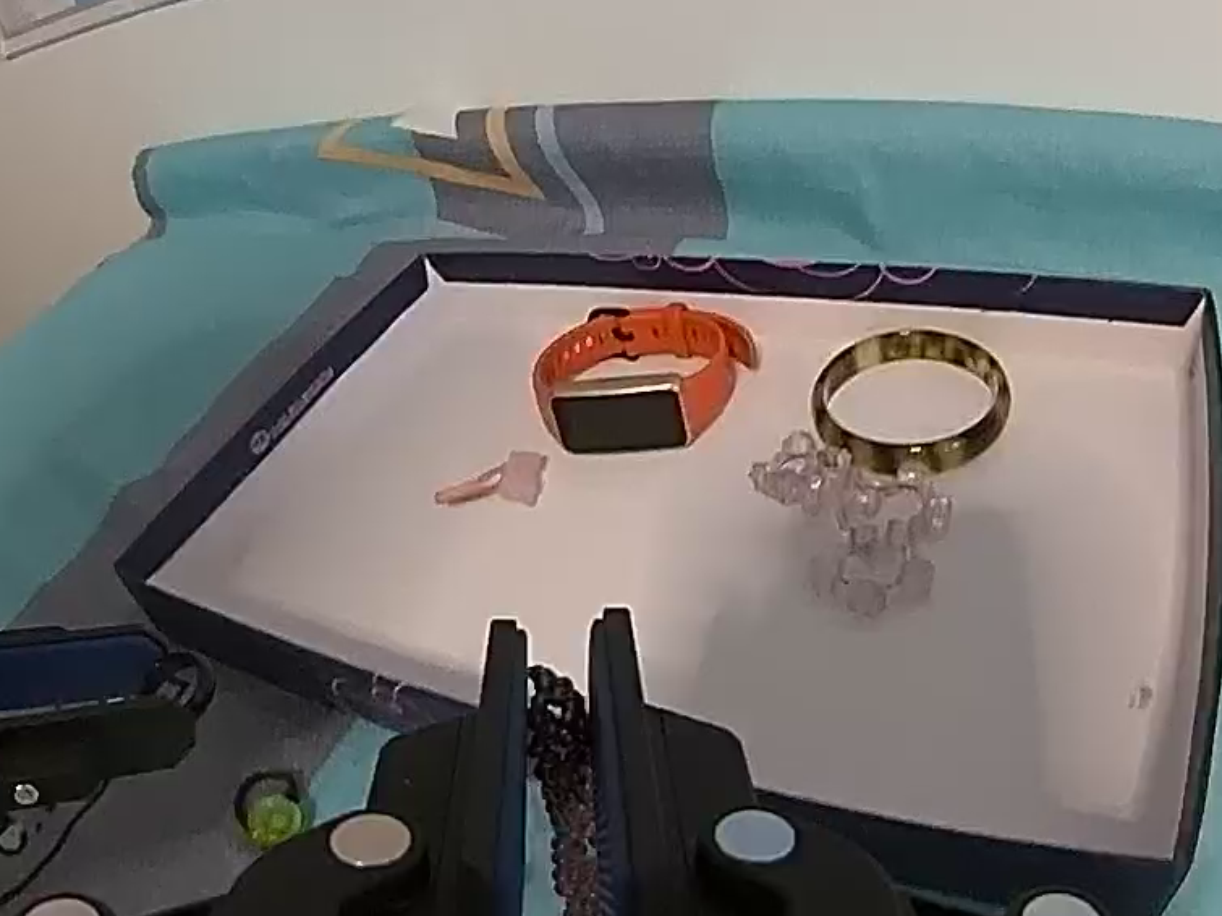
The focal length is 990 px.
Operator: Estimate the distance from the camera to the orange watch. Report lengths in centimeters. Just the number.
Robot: 30.3
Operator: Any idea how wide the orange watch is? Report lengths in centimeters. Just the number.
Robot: 6.5
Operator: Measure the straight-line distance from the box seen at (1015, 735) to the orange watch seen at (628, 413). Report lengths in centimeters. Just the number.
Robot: 15.1
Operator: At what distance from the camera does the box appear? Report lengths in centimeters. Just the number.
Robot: 19.8
